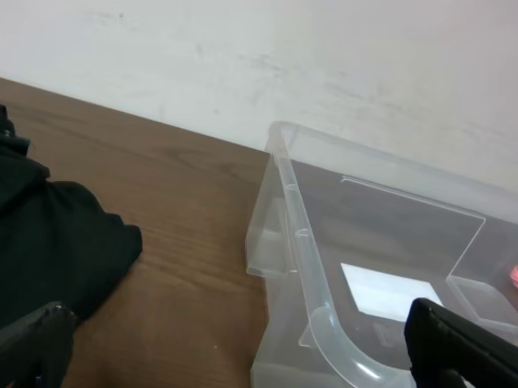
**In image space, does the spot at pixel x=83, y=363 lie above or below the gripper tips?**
below

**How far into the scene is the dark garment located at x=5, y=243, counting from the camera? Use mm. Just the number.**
242

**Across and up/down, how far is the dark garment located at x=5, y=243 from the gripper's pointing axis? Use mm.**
left by 157, then down by 65

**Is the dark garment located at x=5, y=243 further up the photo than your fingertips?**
yes

